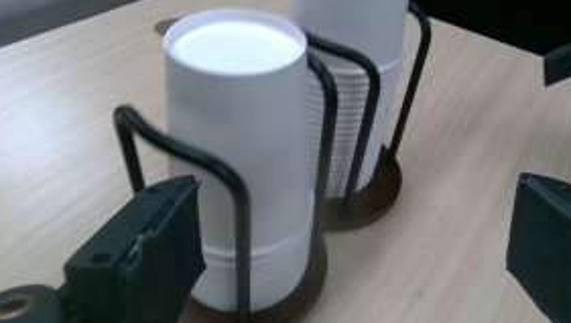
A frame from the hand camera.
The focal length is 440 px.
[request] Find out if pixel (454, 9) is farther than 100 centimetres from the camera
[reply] no
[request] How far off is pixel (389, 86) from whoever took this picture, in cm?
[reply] Its depth is about 25.5 centimetres.
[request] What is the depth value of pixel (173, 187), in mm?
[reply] 93 millimetres from the camera.
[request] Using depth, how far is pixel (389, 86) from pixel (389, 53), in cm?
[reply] Best guess: 2.2 centimetres.
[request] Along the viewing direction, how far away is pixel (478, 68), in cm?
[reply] 47.9 centimetres or so.
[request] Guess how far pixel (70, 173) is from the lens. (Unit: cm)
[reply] I'd say 32.4 centimetres.
